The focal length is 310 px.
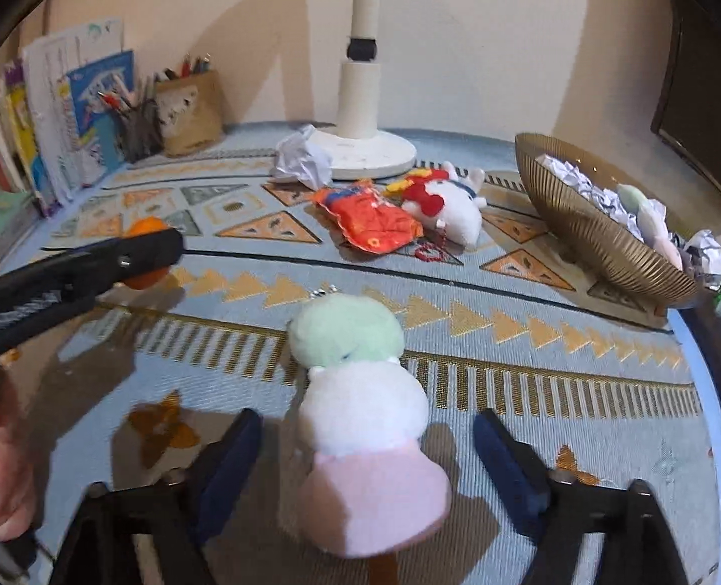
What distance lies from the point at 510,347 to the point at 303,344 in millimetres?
116

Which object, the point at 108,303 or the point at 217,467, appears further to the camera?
the point at 108,303

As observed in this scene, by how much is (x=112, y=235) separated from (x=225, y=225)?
13.1 cm

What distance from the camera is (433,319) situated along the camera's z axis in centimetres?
17.2

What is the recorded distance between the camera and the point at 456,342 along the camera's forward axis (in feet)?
0.530

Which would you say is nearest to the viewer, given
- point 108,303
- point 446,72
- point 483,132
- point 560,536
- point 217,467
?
point 560,536

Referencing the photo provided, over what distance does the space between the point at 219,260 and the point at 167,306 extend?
0.050 meters

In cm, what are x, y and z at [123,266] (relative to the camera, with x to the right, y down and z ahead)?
(-9.8, -1.4, 10.1)

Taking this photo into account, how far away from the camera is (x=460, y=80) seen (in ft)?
1.073

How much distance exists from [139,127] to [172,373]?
0.450 metres

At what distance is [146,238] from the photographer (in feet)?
0.374

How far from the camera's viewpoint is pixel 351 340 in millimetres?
122

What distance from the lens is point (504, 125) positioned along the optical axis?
35.8cm

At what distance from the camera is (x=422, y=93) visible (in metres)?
0.353

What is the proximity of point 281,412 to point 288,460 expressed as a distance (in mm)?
23

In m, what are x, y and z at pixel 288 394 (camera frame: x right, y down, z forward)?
(-0.034, 0.047, 0.134)

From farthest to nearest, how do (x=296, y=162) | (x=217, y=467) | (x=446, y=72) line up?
(x=446, y=72), (x=296, y=162), (x=217, y=467)

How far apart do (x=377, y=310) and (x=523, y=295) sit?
0.395ft

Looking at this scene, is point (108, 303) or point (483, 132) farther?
point (483, 132)

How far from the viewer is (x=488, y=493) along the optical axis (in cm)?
10.4

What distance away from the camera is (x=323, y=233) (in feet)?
0.736

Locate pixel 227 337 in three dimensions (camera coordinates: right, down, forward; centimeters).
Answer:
(-7.2, 2.3, 15.5)

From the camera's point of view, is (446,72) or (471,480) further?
(446,72)
